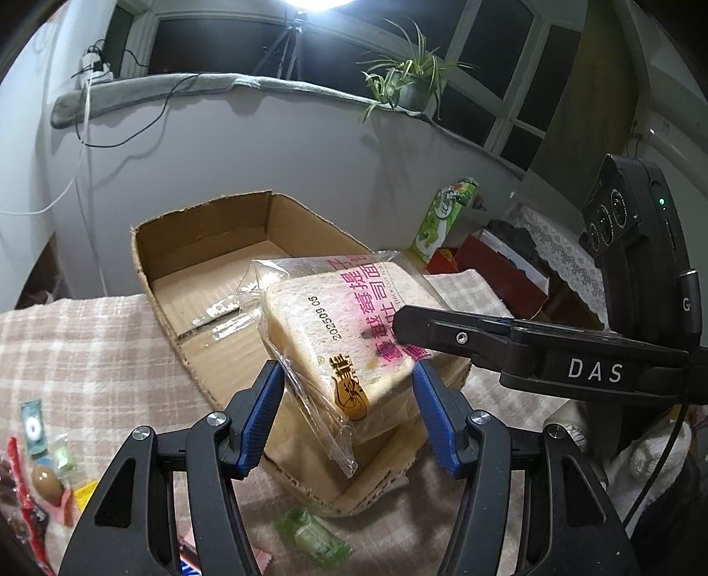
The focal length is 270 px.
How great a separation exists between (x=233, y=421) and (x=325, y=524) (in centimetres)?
11.6

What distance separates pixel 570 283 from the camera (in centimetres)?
84.4

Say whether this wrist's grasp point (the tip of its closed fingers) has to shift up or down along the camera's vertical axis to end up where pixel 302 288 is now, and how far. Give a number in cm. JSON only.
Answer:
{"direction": "up", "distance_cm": 3.8}

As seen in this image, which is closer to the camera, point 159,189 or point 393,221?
point 159,189

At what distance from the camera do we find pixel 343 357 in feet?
0.346

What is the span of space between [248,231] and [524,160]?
2191 mm

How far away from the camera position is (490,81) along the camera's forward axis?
124.6 centimetres

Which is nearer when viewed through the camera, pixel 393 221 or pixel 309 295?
pixel 309 295

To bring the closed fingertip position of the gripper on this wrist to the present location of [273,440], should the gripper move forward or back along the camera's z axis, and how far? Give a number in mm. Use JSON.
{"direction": "forward", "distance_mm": 25}

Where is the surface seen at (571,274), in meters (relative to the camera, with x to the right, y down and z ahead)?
(0.911, -0.084, 0.834)

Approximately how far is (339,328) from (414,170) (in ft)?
2.424

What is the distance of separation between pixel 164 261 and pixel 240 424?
0.214 metres

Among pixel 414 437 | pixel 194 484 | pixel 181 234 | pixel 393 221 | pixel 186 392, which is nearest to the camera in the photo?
pixel 194 484

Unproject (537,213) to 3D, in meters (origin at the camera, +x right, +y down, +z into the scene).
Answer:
(0.837, -0.363, 0.959)

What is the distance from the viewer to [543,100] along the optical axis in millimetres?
1248

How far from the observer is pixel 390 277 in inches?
6.09

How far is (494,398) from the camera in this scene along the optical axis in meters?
0.235

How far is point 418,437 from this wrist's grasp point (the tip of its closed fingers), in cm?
6.0

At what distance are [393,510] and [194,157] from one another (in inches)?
25.14

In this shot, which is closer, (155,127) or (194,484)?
(194,484)

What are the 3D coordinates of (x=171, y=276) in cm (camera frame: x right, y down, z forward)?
(-17.1, -1.8, 22.4)

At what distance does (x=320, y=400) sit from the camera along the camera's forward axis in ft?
0.316

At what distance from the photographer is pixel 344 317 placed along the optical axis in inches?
4.66

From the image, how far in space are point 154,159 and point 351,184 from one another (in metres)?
0.490

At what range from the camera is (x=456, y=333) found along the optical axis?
10.5 cm

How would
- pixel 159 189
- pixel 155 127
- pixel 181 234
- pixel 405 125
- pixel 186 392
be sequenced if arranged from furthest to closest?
pixel 405 125
pixel 159 189
pixel 155 127
pixel 181 234
pixel 186 392

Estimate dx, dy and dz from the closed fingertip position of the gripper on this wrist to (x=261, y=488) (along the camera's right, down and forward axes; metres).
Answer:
(-0.054, 0.085, 0.001)
